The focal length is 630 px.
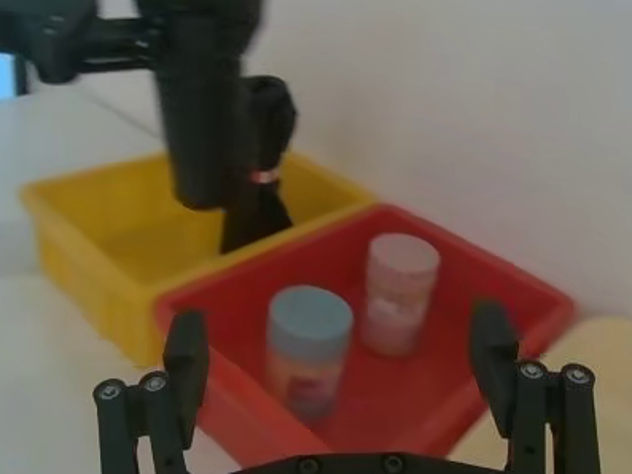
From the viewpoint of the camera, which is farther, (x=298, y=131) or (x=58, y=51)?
(x=298, y=131)

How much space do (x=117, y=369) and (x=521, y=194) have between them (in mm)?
310

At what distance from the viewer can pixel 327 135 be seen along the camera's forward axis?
1.865 ft

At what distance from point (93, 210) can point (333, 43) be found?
0.249 m

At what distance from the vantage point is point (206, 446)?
38.5 cm

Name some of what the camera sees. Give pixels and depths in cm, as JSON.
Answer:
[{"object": "held bag", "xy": [199, 45], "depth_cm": 29.1}]

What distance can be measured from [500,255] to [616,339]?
4.00 inches

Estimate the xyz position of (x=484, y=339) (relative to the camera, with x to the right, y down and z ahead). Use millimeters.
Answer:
(44, 26, 164)

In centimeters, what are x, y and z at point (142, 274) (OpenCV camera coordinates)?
(-14.1, 3.0, 51.0)

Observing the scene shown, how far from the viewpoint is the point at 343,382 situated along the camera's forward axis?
0.440 metres

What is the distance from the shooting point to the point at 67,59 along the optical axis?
262 millimetres

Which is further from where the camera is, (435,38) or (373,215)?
(373,215)

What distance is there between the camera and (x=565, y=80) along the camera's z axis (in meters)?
0.410

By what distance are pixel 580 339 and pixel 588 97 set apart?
6.20 inches

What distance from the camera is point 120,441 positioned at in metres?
0.136

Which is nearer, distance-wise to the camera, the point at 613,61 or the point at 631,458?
the point at 613,61

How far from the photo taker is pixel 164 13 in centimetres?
28.2

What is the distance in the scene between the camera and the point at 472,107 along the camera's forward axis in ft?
1.523
